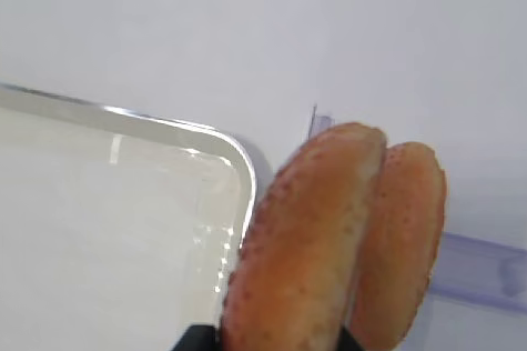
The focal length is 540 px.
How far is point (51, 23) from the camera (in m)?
0.307
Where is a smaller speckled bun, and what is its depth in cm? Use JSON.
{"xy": [292, 280], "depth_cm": 9.8}
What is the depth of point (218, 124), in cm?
30.1
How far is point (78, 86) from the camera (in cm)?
30.6
